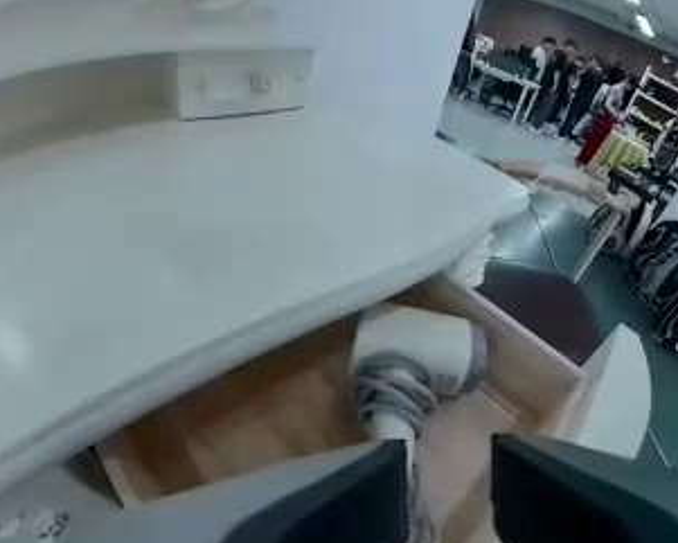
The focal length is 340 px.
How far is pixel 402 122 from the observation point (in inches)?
32.00

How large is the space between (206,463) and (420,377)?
19.0cm

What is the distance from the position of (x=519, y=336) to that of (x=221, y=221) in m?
0.279

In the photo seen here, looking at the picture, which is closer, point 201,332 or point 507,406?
point 201,332

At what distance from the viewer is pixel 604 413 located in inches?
7.91

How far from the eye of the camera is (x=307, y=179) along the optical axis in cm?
33.0

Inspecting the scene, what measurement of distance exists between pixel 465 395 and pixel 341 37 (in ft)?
1.994

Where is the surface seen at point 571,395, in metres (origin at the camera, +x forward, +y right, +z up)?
(0.242, 0.199, -0.112)

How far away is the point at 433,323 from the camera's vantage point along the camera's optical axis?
11.74 inches

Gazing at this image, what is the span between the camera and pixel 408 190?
13.48 inches

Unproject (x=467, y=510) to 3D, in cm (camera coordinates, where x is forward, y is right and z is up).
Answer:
(23.5, 9.7, -20.3)

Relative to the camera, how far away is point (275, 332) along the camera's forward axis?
20.6 centimetres

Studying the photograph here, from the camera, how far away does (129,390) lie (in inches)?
6.58

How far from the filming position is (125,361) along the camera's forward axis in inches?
6.94

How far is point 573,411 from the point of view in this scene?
21.7 cm

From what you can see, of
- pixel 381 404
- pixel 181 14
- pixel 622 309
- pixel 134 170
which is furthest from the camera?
pixel 622 309

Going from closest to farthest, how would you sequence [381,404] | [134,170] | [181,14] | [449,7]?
[381,404], [134,170], [181,14], [449,7]

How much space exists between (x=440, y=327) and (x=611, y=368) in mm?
164

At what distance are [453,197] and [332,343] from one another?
203 mm

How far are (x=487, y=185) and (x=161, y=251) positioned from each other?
1.127 ft

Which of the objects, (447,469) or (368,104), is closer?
(447,469)

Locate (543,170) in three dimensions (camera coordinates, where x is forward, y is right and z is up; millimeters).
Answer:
(740, 506, 268)

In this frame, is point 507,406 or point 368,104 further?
point 368,104
